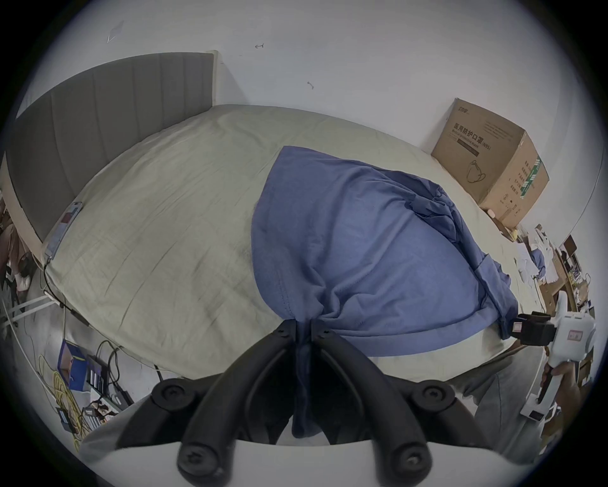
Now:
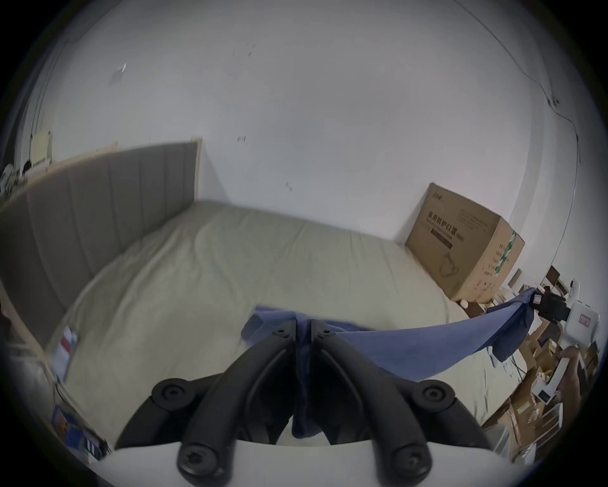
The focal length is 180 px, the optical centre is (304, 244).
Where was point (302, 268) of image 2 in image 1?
[329, 138]
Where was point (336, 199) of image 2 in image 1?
[360, 98]
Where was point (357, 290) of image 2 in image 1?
[386, 160]
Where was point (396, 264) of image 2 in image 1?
[423, 160]
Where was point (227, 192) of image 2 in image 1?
[246, 96]
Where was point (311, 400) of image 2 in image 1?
on the gripper
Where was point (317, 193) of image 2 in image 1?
[339, 92]
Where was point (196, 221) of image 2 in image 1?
[216, 115]
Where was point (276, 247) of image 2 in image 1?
[301, 125]
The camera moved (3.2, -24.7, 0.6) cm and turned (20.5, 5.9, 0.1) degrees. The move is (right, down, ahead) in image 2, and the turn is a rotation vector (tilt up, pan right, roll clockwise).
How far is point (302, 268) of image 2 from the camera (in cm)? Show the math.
Same point in image 1: (329, 138)
Lens distortion: too large to triangulate
Estimated depth: about 67.0 cm
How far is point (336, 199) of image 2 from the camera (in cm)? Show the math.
Same point in image 1: (360, 98)
Lens distortion: too large to triangulate
Estimated depth: about 108.5 cm
